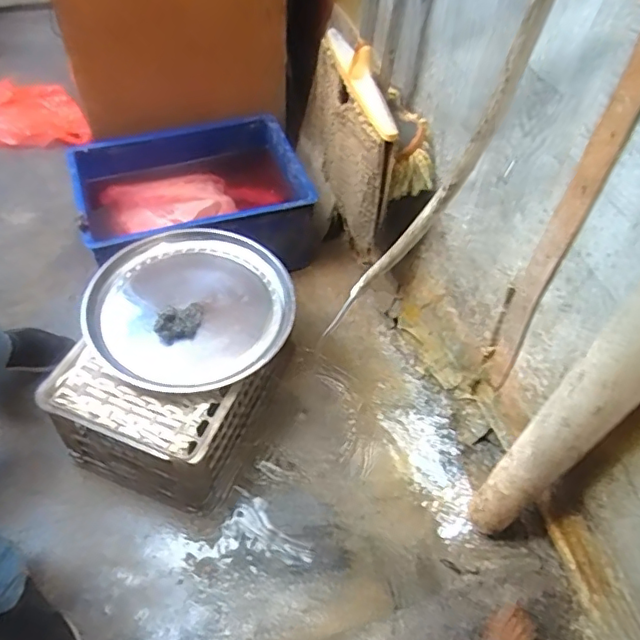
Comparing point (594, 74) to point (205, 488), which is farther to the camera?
point (205, 488)

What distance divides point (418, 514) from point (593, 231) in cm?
66.1

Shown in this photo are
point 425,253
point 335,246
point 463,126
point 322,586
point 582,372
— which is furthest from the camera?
point 335,246

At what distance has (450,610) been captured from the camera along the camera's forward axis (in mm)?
888

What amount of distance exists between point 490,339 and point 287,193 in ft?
2.246

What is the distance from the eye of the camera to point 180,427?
3.143 feet

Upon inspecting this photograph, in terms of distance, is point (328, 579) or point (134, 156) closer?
point (328, 579)

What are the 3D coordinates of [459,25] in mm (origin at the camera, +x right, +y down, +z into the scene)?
(214, -451, 872)

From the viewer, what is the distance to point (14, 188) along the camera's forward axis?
5.540 feet

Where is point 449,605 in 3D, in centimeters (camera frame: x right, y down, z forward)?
(20.3, 44.8, 89.3)

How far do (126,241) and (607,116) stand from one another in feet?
2.971

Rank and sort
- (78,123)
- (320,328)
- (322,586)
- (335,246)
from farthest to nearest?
(78,123), (335,246), (320,328), (322,586)

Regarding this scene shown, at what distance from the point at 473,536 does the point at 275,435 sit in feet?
1.414

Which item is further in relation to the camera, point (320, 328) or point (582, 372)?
point (320, 328)

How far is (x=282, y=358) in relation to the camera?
130.4cm

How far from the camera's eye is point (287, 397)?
1.243 m

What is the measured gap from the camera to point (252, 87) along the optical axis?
1428mm

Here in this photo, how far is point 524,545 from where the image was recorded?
1.004 meters

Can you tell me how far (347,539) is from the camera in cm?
107.8

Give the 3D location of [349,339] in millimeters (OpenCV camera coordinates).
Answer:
(69, 46, 1331)

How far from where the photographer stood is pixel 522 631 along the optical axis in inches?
31.90

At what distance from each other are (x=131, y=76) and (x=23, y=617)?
43.59 inches

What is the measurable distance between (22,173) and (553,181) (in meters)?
1.595
